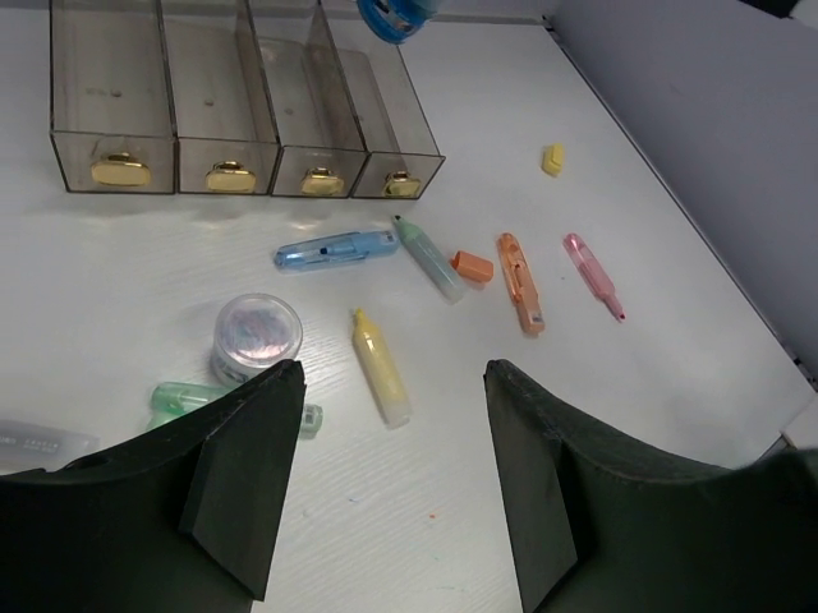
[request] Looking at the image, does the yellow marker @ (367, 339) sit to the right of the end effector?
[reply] Nope
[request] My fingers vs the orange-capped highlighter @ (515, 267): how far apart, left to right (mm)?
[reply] Right: 116 mm
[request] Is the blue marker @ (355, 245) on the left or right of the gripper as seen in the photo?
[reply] Left
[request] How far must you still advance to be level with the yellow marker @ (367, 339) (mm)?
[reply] 166 mm
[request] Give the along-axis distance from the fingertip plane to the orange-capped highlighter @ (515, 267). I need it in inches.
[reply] 11.4 in
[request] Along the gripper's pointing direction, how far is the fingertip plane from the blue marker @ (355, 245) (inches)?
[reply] 10.0 in
